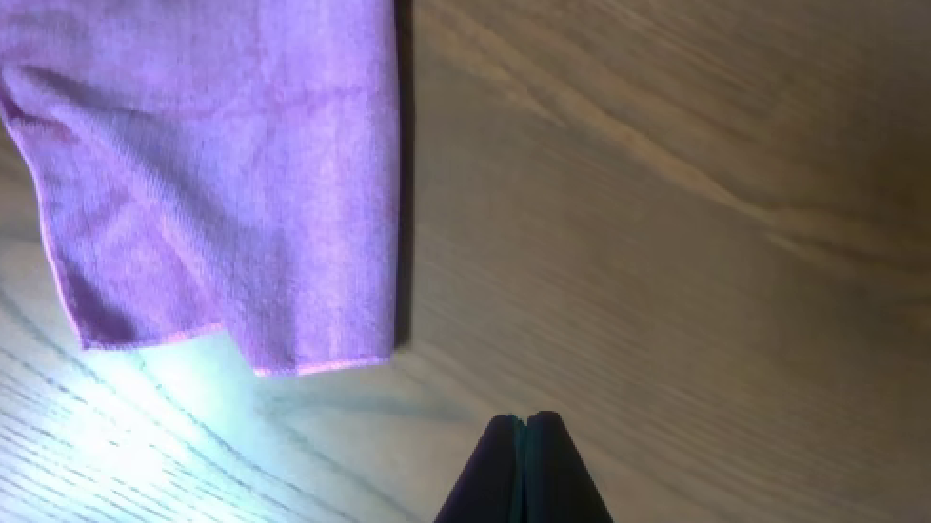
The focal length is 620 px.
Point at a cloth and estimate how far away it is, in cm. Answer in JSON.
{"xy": [191, 58], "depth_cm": 35.8}
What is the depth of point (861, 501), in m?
0.372
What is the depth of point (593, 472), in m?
0.360
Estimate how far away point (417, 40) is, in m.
0.373
